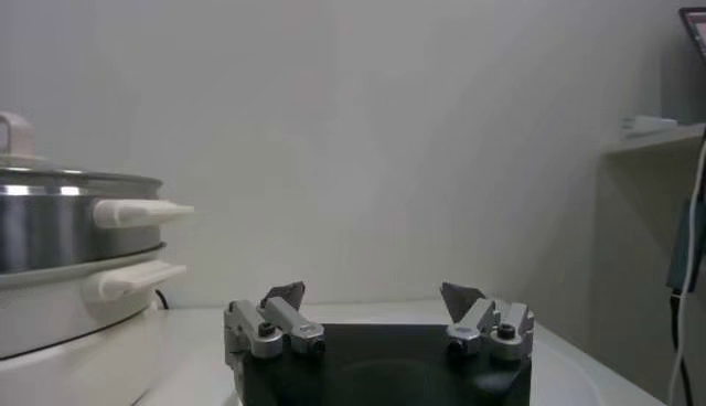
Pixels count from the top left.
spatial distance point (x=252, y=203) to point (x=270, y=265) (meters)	0.122
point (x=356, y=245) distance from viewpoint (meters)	0.694
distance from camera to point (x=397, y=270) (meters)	0.701
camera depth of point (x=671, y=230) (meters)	0.755
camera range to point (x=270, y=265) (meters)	0.685
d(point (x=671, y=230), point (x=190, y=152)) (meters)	0.990
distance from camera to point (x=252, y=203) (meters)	0.682
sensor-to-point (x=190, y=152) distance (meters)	0.675
